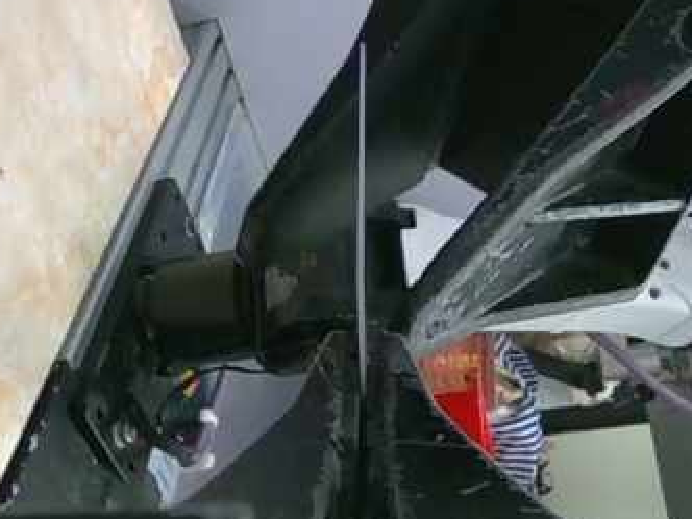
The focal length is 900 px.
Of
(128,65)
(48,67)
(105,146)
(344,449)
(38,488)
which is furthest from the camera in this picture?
(128,65)

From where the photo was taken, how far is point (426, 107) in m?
0.191

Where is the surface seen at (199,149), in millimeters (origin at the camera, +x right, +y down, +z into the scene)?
(-107, -81, 660)

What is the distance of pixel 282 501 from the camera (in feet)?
0.279

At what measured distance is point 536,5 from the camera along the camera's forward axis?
19.3 centimetres

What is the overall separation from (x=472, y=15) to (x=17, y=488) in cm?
29.2

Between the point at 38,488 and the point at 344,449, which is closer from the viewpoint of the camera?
the point at 344,449

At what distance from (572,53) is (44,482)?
0.309 m

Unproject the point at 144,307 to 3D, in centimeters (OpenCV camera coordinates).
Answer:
(-10.9, 2.6, 49.4)

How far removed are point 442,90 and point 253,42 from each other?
0.584m

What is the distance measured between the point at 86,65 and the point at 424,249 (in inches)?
8.37

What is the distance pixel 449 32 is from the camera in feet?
0.596

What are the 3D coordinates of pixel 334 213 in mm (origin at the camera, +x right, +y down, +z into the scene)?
(-2, -9, 174)

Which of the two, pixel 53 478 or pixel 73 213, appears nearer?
pixel 53 478

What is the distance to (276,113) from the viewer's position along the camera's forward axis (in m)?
0.793

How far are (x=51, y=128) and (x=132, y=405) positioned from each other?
5.84 inches

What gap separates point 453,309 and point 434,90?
0.051 metres

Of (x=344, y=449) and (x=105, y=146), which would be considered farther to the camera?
(x=105, y=146)

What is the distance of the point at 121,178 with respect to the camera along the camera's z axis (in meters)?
0.526

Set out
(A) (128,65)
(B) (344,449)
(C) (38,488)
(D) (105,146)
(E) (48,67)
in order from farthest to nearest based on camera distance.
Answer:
(A) (128,65) > (D) (105,146) > (E) (48,67) > (C) (38,488) > (B) (344,449)

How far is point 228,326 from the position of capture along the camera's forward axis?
0.487m

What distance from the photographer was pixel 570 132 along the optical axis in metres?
0.160

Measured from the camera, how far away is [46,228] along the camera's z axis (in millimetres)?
435
